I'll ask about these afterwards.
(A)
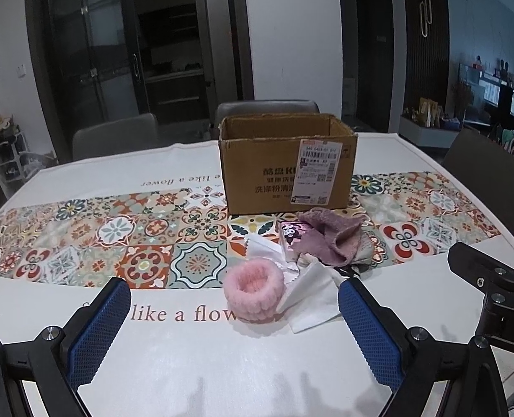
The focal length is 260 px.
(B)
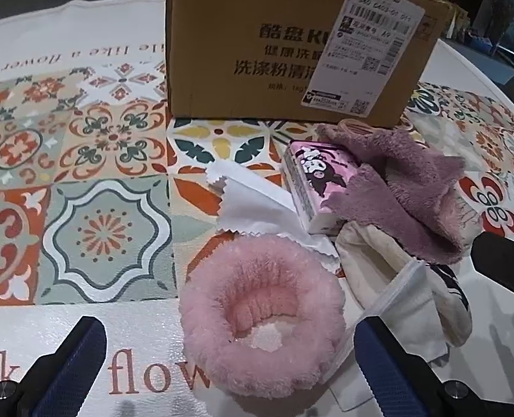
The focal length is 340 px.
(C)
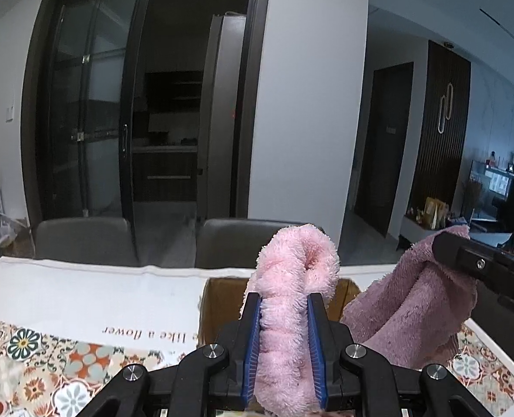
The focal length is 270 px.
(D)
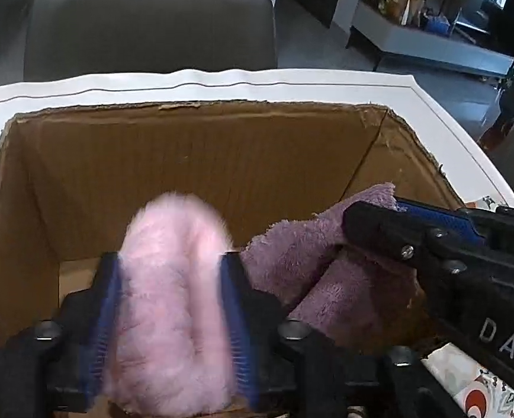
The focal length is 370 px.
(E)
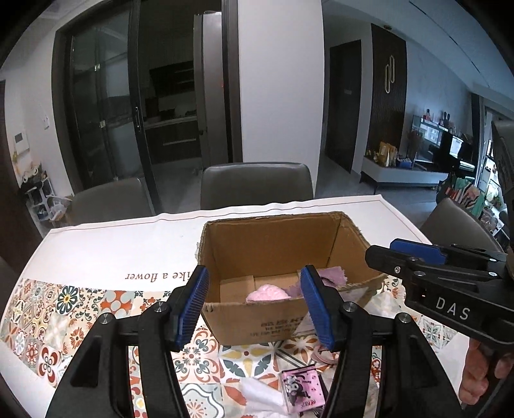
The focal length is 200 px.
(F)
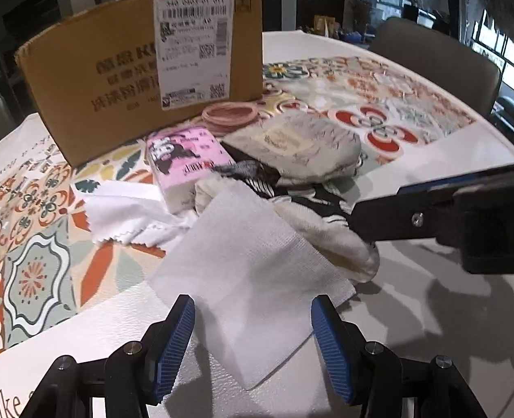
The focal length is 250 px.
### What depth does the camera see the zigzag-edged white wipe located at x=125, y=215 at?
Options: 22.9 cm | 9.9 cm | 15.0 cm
15.0 cm

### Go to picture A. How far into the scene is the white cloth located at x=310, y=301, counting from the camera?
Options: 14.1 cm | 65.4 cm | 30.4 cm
30.4 cm

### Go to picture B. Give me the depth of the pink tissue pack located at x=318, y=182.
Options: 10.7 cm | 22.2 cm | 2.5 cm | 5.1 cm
22.2 cm

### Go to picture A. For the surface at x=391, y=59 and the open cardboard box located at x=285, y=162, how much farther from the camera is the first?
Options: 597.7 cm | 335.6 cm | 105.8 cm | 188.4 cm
188.4 cm

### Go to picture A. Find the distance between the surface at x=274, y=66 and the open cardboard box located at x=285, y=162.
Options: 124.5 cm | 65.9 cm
124.5 cm

